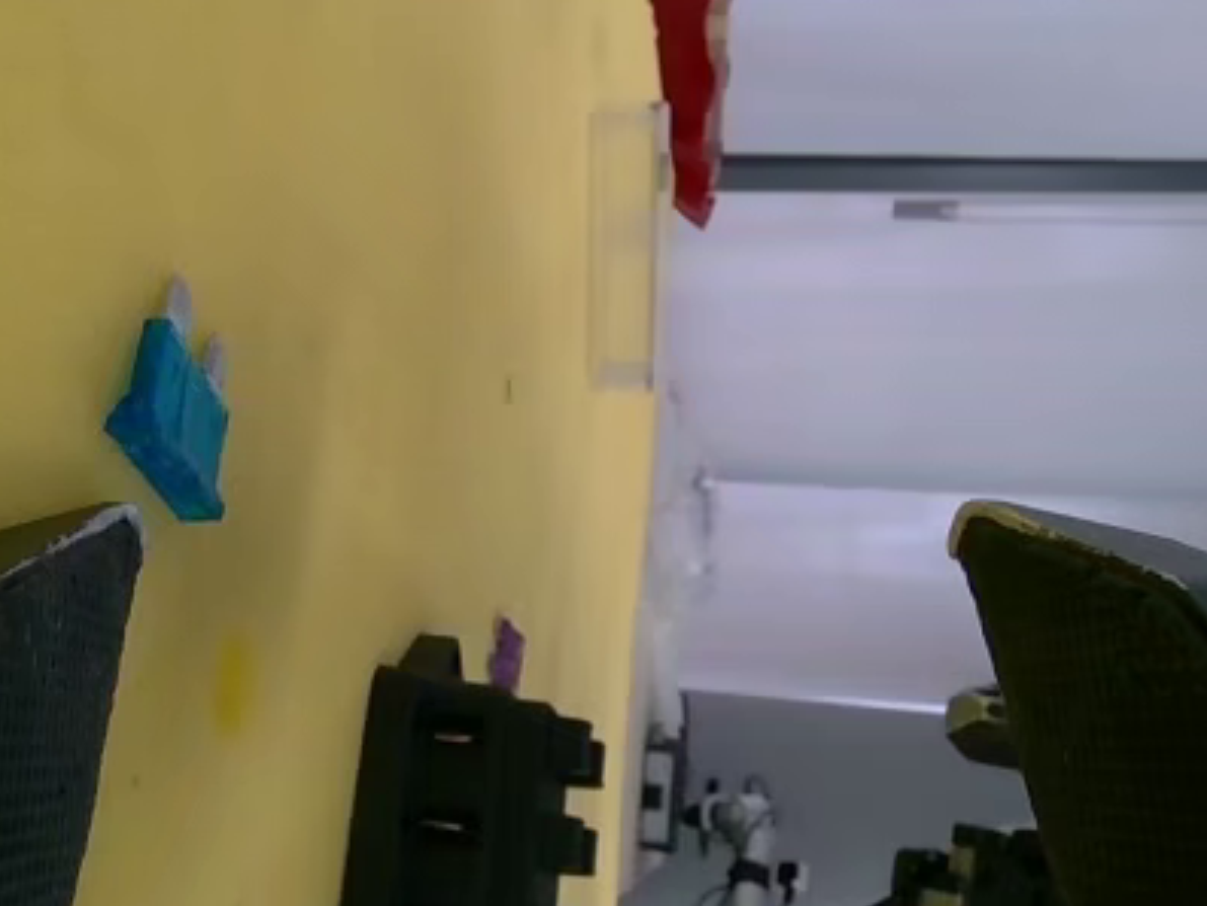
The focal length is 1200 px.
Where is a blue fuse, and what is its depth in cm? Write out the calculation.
Pixel: (168, 421)
Endpoints: (163, 496), (171, 283)
Size in the image = sqrt((171 - 163)**2 + (496 - 283)**2) = 213 px
Real size ~ 2.1 cm
Distance = focal length * real size / size in the image = 1200 * 2.1 / 213 = 11.8 cm
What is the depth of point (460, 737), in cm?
19.4
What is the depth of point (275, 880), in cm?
15.7
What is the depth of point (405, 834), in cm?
18.7
